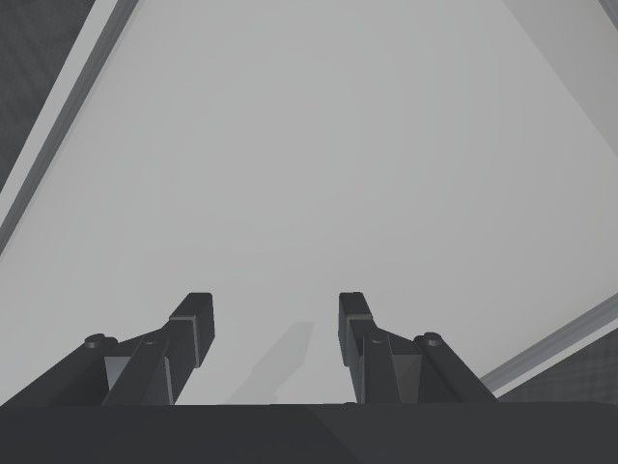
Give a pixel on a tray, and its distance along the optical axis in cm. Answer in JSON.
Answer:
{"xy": [320, 187], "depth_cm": 11.8}

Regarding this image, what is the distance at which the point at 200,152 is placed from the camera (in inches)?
4.48

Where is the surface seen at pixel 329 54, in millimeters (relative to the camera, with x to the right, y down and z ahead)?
(6, -55, 100)

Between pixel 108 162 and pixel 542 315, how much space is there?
18.6 cm

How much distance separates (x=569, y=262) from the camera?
12.9 cm

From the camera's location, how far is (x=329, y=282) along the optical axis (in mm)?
136

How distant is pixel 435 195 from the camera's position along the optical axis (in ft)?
0.389

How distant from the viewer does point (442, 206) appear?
120 mm

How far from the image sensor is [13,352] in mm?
157

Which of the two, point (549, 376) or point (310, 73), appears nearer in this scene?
point (310, 73)

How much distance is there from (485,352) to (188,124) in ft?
0.521

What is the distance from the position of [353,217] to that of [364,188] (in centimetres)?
1.2

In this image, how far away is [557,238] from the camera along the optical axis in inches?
4.90

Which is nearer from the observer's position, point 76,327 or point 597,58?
point 597,58

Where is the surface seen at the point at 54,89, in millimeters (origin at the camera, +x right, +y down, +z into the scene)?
(-77, -43, 98)

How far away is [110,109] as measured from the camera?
109 millimetres

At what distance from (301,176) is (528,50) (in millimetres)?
80

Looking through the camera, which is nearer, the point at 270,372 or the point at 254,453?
the point at 254,453
